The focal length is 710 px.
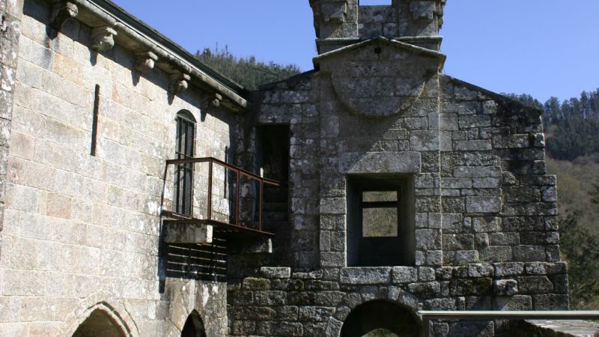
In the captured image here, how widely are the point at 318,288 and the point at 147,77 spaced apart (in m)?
3.77

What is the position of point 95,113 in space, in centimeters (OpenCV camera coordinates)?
(-217, -58, 759)

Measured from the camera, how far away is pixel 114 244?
7715mm

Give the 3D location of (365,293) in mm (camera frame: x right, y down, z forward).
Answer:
(923, 1737, 9961)

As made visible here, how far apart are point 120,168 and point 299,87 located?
3.68 m

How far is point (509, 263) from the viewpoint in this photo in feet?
32.4

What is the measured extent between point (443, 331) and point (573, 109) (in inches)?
2467

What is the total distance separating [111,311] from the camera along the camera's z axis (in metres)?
7.65

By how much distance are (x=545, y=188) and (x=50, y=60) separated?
22.6 ft

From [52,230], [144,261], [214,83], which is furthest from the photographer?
[214,83]

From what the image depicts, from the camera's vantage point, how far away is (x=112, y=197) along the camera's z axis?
774cm

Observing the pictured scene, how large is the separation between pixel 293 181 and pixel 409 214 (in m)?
1.81

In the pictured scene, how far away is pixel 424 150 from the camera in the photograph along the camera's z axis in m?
10.3

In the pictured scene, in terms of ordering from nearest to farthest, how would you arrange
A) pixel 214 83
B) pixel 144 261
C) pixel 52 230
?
pixel 52 230, pixel 144 261, pixel 214 83

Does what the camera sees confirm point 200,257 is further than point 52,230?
Yes

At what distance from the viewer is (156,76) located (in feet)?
28.9

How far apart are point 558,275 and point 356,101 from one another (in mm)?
3713

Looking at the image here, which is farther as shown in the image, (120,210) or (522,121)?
(522,121)

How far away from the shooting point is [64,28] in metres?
7.12

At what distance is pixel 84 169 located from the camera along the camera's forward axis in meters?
7.29

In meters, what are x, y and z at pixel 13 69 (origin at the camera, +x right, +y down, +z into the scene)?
(-2.49, -0.86, 6.22)

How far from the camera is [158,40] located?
336 inches

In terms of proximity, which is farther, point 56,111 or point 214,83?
point 214,83
